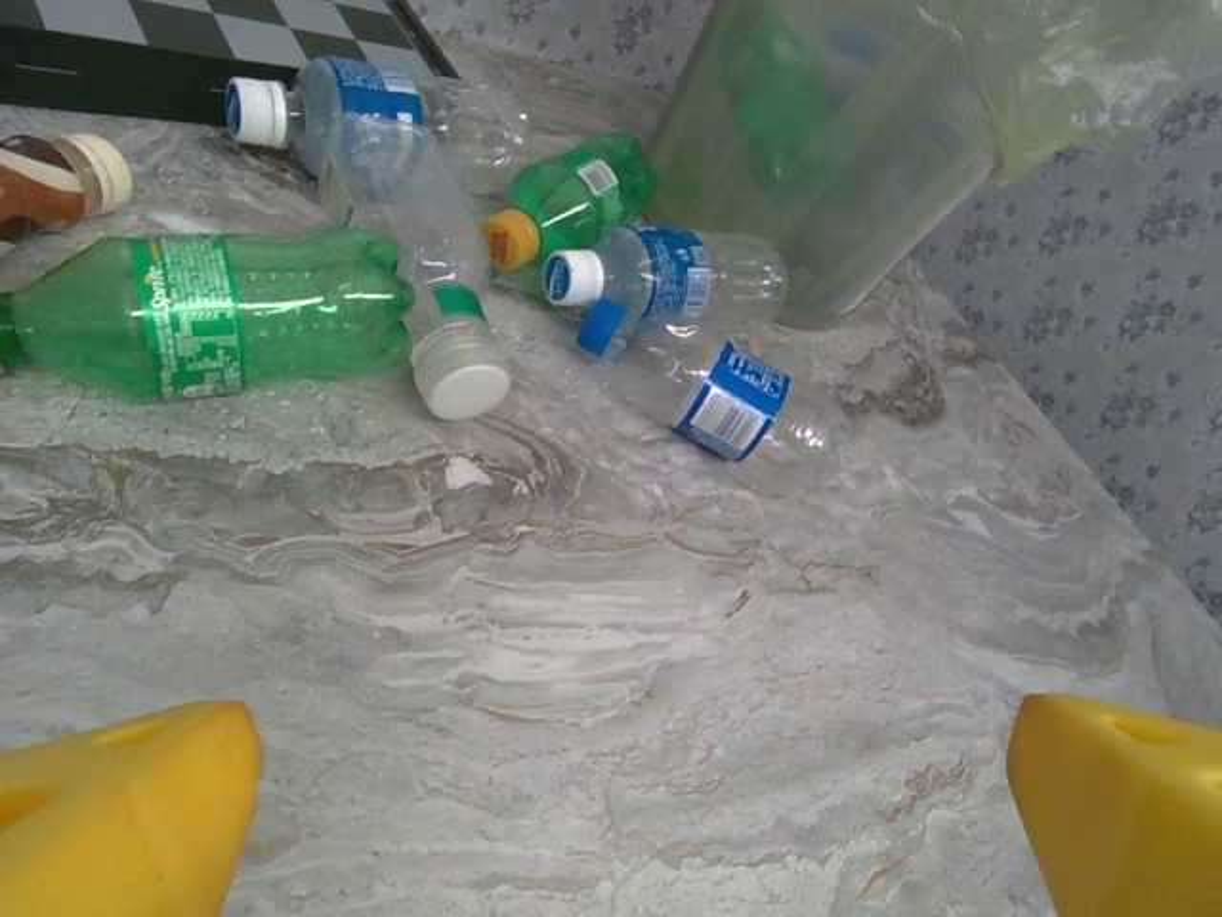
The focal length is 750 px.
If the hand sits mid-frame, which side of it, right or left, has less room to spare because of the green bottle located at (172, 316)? left
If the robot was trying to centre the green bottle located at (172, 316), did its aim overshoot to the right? yes
